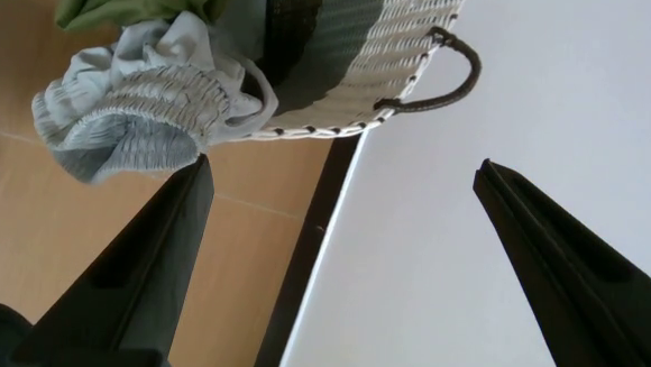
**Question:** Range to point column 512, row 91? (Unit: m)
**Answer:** 0.789

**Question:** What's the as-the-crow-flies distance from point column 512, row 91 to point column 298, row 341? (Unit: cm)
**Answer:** 82.5

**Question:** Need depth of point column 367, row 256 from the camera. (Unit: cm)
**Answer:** 92.8

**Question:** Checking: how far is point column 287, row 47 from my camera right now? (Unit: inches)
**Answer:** 27.0

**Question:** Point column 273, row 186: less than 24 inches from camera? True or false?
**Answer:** false

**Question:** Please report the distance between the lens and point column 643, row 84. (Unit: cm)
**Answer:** 64.5

